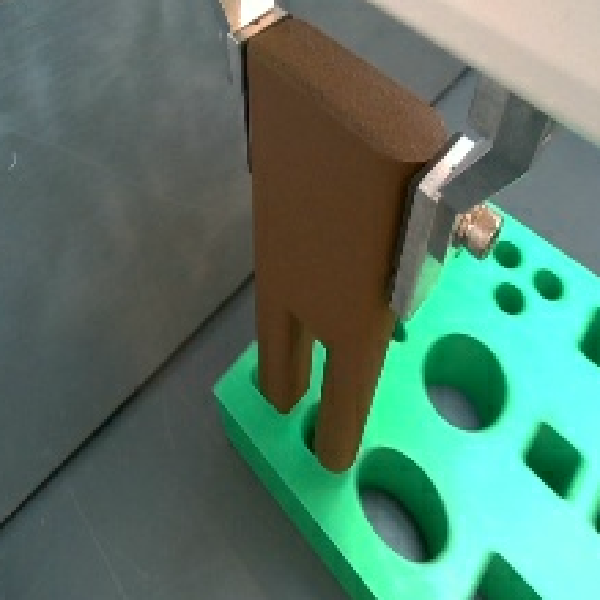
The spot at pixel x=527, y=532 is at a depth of 21.9 centimeters.
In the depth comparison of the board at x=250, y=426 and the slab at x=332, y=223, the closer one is the slab.
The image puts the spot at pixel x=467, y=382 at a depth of 29.9 centimeters.
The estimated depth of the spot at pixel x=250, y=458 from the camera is 27.2 centimeters.
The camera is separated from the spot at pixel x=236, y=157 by 35.0 centimeters.
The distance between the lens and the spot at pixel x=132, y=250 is 30.3 centimeters.
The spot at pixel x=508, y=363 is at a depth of 26.6 centimeters.
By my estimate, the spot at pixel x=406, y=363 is 26.6 centimeters from the camera.
